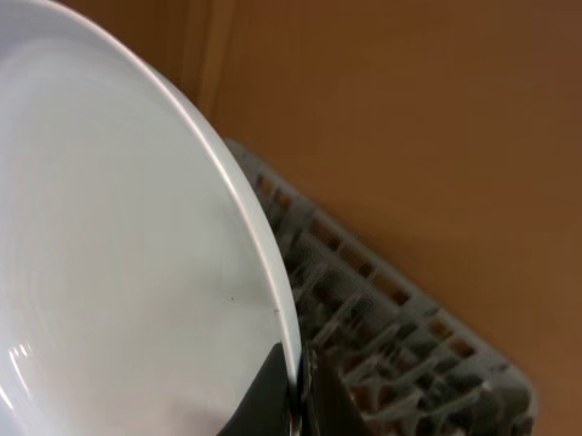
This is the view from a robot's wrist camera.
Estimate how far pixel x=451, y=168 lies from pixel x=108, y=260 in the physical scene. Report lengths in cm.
32.5 cm
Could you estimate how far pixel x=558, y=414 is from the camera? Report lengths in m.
0.436 m
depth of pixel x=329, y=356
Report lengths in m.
0.461 m
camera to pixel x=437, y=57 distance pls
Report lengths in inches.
13.2 in
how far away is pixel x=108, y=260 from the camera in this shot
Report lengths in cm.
14.3 cm
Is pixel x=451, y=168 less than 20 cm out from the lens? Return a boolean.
false
